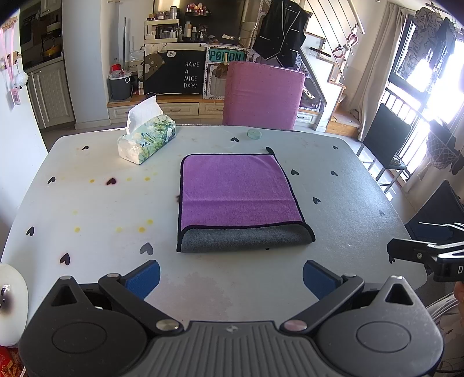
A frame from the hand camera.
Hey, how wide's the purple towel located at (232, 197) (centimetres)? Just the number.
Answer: 28.6
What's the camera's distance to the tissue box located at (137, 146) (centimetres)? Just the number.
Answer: 50.4
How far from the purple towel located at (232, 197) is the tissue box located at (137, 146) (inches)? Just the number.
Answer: 11.0
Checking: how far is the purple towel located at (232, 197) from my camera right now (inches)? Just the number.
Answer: 20.2
